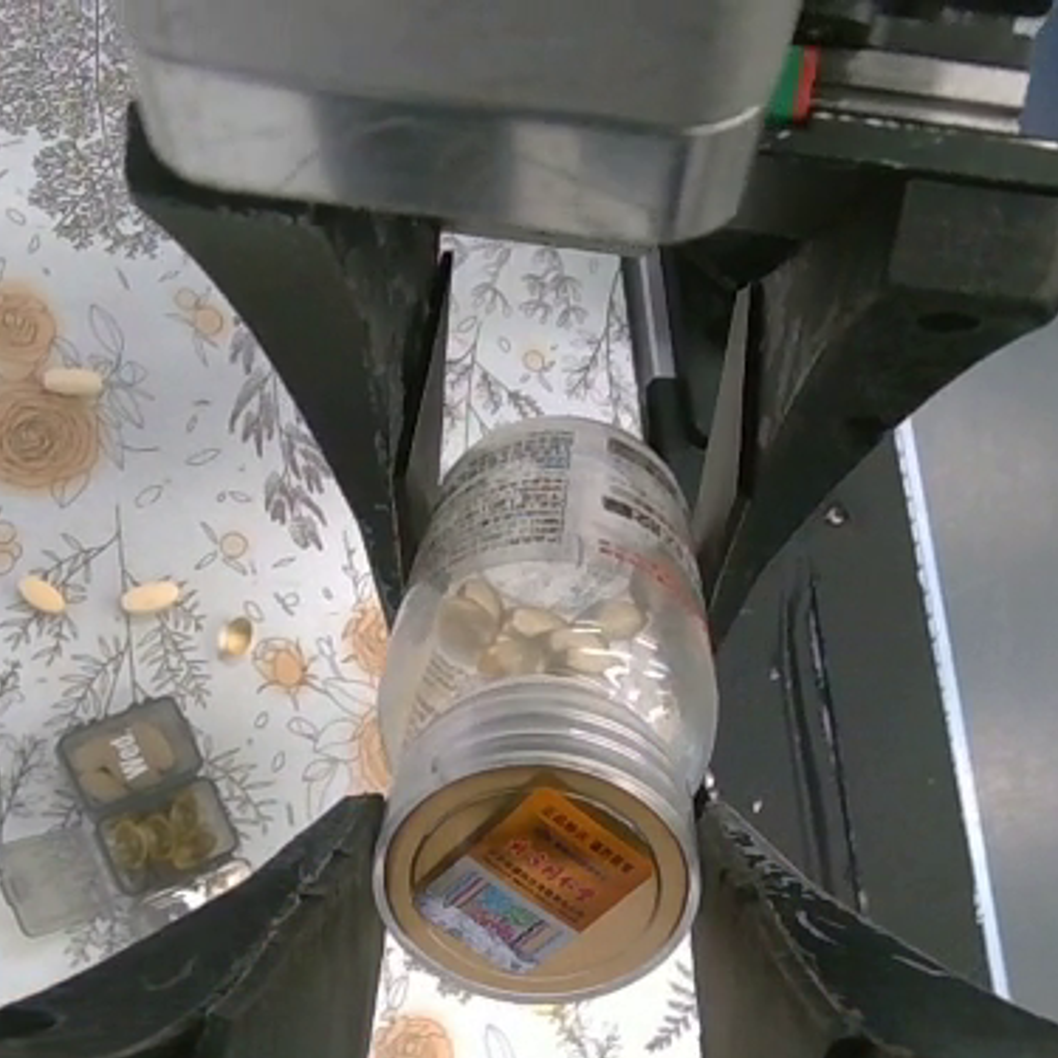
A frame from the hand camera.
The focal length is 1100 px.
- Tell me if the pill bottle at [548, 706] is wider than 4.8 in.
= no
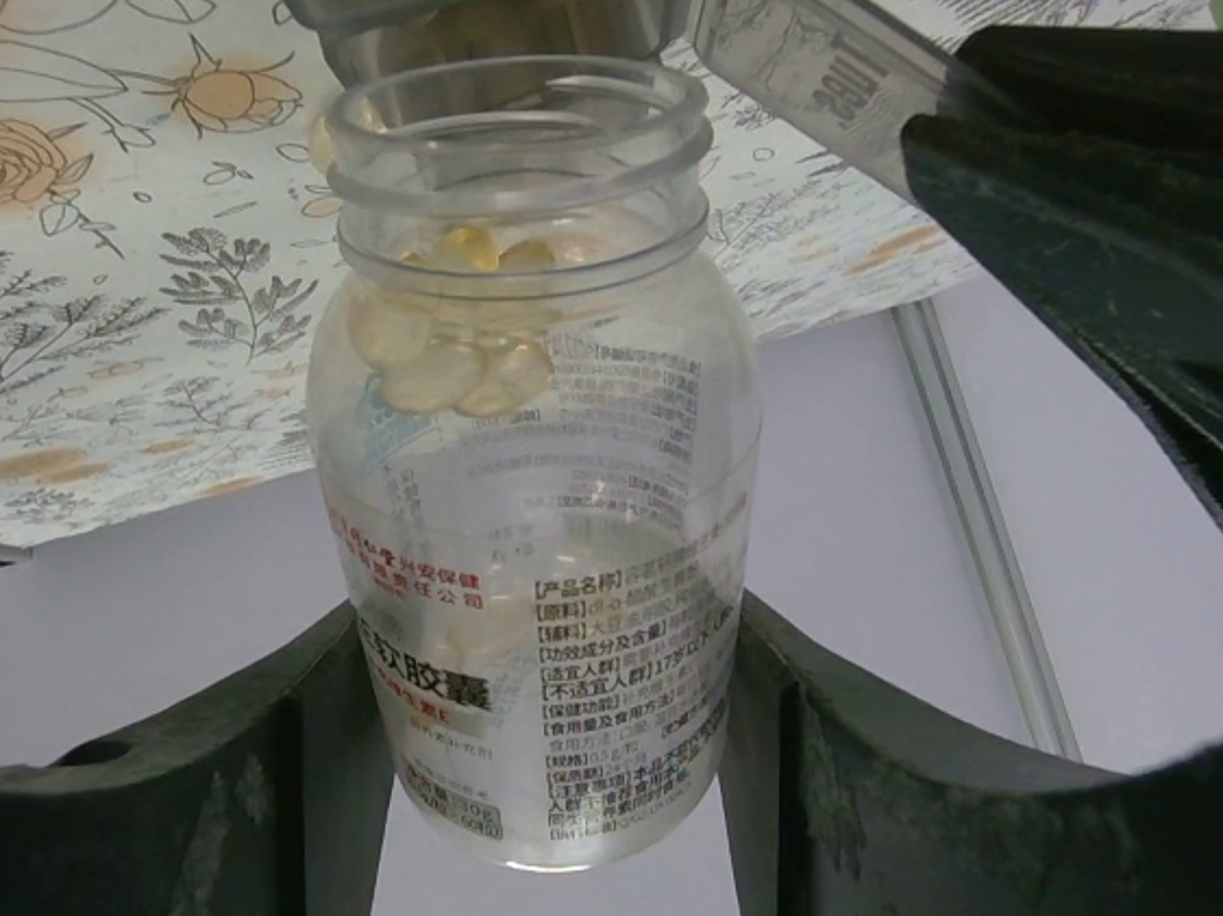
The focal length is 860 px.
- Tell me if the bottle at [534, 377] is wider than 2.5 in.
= no
